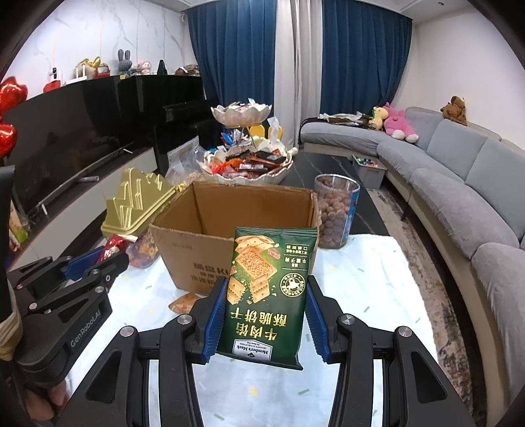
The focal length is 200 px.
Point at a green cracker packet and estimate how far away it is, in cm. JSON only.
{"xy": [270, 260], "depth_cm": 11.7}
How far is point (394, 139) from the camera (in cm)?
162.8
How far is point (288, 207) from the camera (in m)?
0.361
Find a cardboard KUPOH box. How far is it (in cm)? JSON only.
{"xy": [194, 209], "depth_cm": 39.3}
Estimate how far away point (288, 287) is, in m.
0.108
